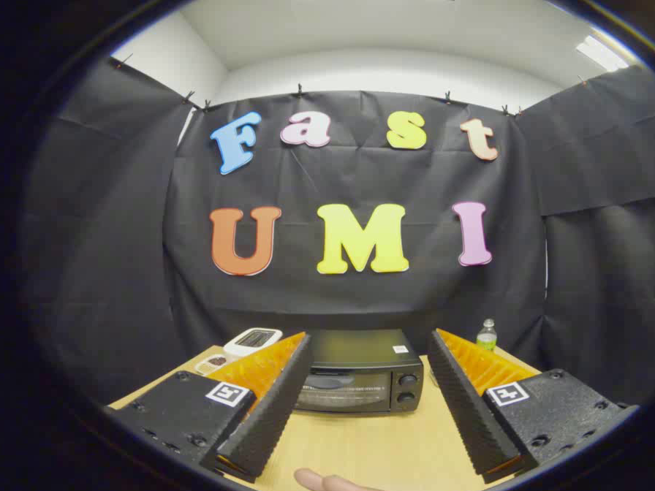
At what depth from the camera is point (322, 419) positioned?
15.58 inches

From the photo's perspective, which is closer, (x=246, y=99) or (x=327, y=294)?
(x=327, y=294)

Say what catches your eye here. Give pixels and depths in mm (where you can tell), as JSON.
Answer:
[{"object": "wooden table", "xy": [367, 443]}, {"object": "white toaster", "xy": [253, 340], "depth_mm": 614}, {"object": "black toaster oven", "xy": [361, 373], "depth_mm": 380}, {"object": "green label", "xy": [486, 344]}]

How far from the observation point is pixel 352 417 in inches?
15.60

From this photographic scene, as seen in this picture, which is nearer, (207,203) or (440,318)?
(440,318)

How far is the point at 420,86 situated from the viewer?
3.548 feet

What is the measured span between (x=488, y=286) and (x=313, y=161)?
966 mm

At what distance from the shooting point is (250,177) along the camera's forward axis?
99.3 cm

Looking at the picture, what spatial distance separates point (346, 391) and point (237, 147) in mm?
1180

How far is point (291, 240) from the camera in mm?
918

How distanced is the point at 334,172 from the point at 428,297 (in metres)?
0.69

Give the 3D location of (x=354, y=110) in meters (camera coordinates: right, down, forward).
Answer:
(0.099, -0.784, 1.031)

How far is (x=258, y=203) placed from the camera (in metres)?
0.97

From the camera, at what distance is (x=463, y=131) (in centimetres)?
95.8

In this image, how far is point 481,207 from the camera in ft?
2.79

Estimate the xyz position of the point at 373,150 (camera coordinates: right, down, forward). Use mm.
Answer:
(191, -486, 979)

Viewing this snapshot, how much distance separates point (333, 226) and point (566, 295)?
106.1 cm
